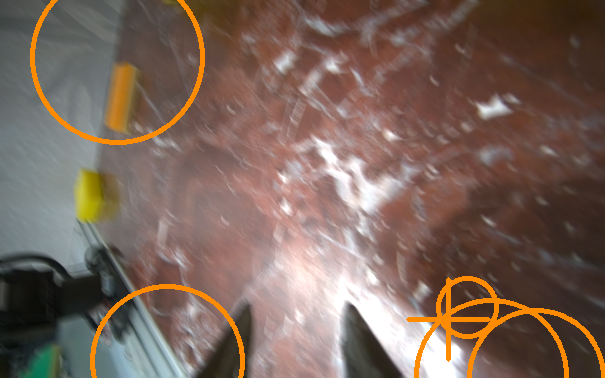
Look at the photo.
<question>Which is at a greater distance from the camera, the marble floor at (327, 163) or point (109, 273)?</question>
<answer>Comparing the marble floor at (327, 163) with point (109, 273), the object at greater depth is point (109, 273).</answer>
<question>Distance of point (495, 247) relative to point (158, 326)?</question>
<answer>Point (158, 326) and point (495, 247) sit about 375 millimeters from each other.</answer>
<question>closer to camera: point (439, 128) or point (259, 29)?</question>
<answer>Of the two, point (439, 128) and point (259, 29), the one nearest the camera is point (439, 128).</answer>
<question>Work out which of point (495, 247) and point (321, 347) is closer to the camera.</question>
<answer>The nearer to the camera, of point (495, 247) and point (321, 347), is point (495, 247).</answer>
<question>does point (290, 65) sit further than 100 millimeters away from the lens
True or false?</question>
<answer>True</answer>
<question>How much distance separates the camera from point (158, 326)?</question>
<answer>Looking through the camera, point (158, 326) is about 293 millimeters away.</answer>
